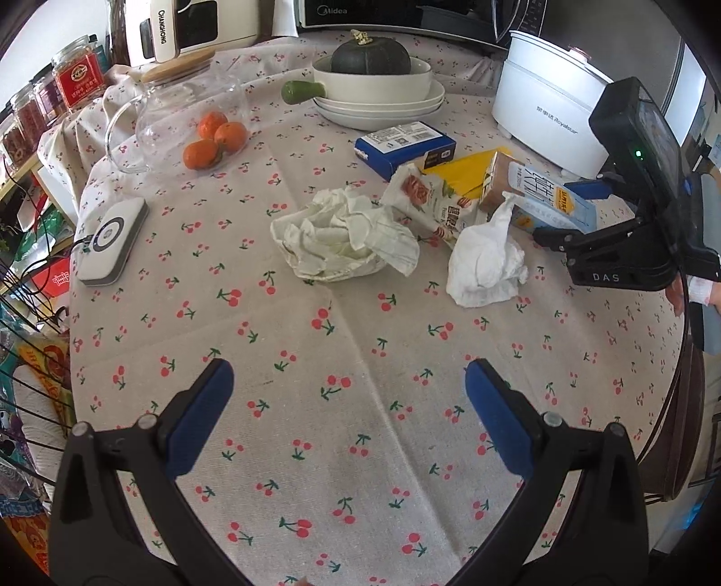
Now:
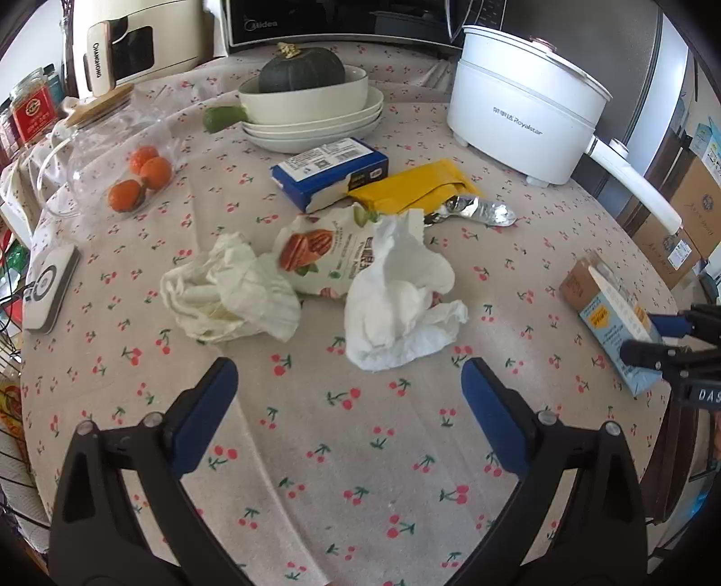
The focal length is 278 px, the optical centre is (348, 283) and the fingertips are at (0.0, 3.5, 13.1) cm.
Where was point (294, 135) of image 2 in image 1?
[369, 114]
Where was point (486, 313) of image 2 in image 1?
[539, 273]
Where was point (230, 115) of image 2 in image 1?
[309, 89]
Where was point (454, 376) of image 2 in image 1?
[520, 319]
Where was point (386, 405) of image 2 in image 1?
[473, 337]
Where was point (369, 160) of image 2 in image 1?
[441, 142]
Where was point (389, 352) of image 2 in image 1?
[478, 294]
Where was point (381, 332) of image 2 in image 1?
[489, 273]
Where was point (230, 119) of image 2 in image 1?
[309, 93]
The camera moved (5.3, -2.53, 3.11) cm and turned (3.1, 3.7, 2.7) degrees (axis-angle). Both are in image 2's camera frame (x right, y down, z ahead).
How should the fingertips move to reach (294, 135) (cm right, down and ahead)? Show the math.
Match in image 1: (369, 114)
Lens distortion: too large to triangulate
Depth by eye: about 24.0 cm
Right of the camera: about -5.3 cm
Down from the camera: about -14.5 cm
Offset = (right, down, depth) - fingertips = (-5.3, -14.5, 24.0) - (0.0, 3.5, 13.1) = (-5.3, -18.0, 10.9) cm
Between the fingers? no
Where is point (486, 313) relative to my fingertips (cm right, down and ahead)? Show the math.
Match in image 1: (539, 273)
Lens distortion: too large to triangulate
Depth by eye: about 17.1 cm
Right of the camera: about 9.3 cm
Down from the camera: about 2.0 cm
Offset = (right, down, depth) - fingertips = (9.3, 2.0, 17.1) - (0.0, 3.5, 13.1) = (9.3, -1.5, 4.0) cm
Between the fingers? no
